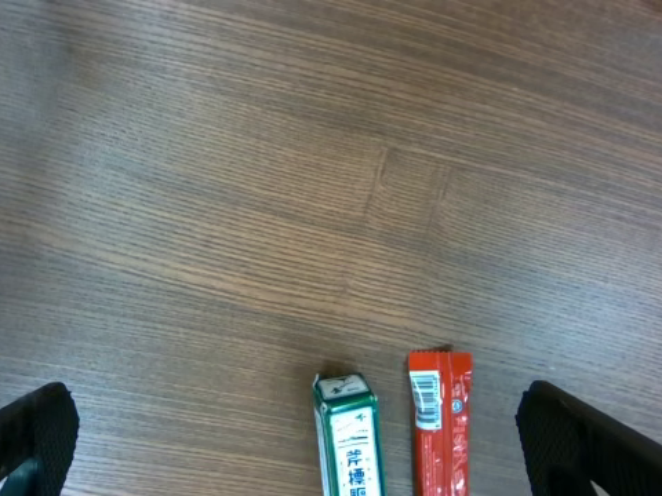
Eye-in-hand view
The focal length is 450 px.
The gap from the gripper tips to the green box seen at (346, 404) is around 13.6 cm.
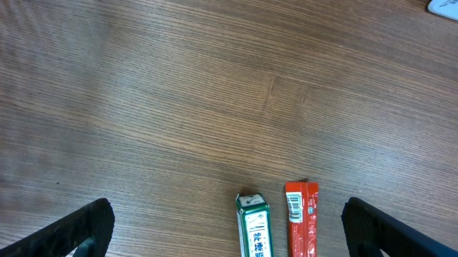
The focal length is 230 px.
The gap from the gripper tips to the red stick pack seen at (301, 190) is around 17.3 cm.
